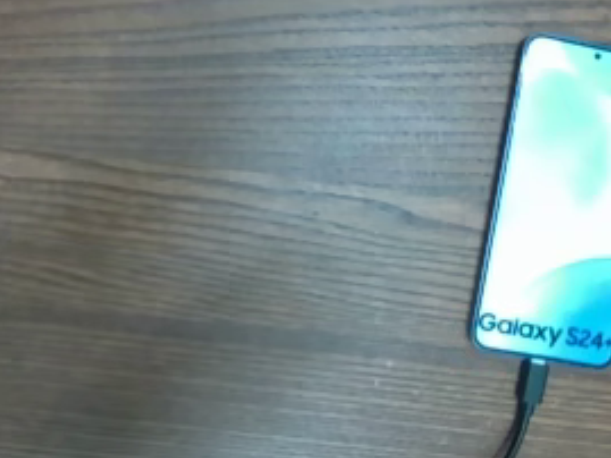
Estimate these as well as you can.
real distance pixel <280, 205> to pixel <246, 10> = 9.5 cm
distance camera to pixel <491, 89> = 36.6 cm
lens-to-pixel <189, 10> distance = 34.8 cm
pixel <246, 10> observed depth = 35.1 cm
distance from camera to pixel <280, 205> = 35.7 cm
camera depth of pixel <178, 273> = 35.4 cm
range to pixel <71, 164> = 34.6 cm
